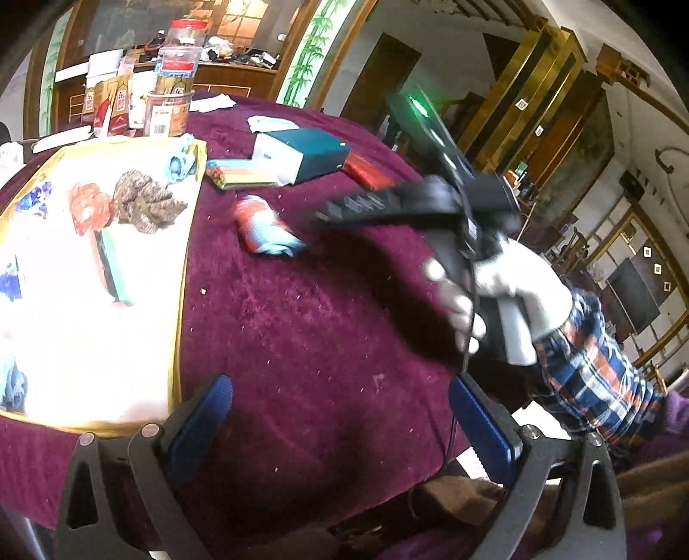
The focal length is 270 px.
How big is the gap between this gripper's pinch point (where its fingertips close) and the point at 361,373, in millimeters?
67

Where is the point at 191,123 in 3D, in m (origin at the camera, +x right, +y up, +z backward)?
(-0.286, 0.333, -0.367)

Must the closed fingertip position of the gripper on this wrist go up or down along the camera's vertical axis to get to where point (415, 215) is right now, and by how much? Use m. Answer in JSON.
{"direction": "up", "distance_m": 0.084}

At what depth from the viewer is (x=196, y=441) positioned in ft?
0.225

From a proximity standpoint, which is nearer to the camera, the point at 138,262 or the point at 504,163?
the point at 138,262

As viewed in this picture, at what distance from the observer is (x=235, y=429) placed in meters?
0.130

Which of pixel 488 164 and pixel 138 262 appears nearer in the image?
pixel 138 262

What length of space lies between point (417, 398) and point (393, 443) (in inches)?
1.83

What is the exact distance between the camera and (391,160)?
0.625 meters

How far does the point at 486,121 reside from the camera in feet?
5.224

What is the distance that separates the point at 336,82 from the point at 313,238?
4710 mm

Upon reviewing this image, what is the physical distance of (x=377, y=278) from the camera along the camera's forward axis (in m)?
0.273

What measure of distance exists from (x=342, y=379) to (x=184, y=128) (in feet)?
1.487

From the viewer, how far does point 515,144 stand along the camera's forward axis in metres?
1.594

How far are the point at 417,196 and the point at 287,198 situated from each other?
0.684 ft

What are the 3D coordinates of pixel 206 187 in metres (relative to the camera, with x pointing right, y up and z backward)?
(-0.154, 0.126, -0.257)

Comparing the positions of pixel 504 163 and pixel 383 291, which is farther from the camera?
pixel 504 163

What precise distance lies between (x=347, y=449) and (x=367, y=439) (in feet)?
0.055

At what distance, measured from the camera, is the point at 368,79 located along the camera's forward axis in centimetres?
342.2

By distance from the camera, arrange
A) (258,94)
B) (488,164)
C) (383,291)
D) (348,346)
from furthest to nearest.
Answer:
1. (488,164)
2. (258,94)
3. (383,291)
4. (348,346)

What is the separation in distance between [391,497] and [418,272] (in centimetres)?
25.1

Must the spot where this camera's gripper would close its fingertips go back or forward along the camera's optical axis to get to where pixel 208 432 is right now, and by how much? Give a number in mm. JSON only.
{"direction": "back", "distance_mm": 52}

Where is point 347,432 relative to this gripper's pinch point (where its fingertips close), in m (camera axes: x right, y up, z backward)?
(0.005, -0.053, -0.026)

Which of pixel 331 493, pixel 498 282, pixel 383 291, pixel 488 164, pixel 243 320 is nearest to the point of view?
pixel 331 493

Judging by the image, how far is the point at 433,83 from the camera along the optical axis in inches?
132.87

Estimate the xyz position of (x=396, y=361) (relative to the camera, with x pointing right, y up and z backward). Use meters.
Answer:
(0.046, -0.053, -0.211)

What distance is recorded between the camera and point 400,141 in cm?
299.0
